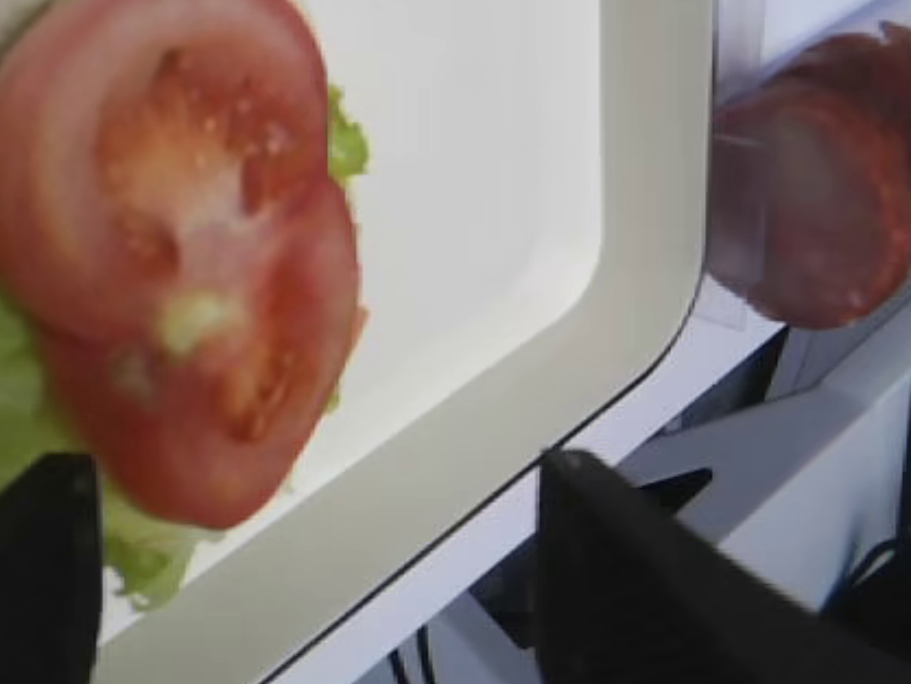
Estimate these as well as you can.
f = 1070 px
Q1. Is the red tomato slice located at 151,134 on the gripper's right or left side? Reply in plain English.
A1. Aligning the TCP with the red tomato slice located at 151,134 requires a shift to the left.

Q2. up/down in my cam frame to face the red tomato slice located at 151,134
Reply in plain English.
A2. For the jaws to point directly at the red tomato slice located at 151,134, the camera frame direction is up.

Q3. Give the depth of the red tomato slice located at 151,134 relative to the camera. Report lengths in centimeters. Roughly is fine. Reply in plain English.
A3. In camera coordinates, the red tomato slice located at 151,134 has a depth of 14 cm.

